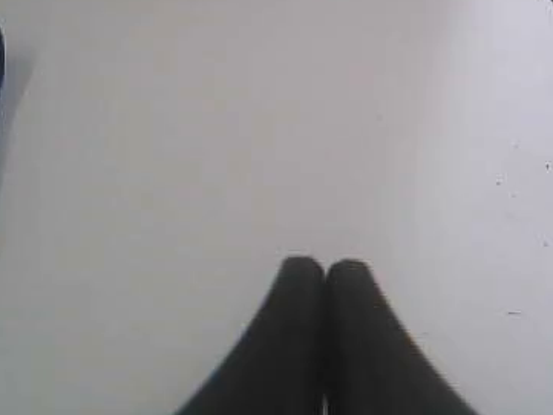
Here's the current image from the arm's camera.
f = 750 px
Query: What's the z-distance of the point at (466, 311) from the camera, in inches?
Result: 13.1
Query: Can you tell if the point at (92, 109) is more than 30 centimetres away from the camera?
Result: Yes.
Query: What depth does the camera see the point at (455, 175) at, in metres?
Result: 0.399
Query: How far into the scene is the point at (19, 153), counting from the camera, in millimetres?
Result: 377
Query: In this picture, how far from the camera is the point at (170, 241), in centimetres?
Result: 34.5
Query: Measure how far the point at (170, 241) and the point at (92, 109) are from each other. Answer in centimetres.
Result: 10.6
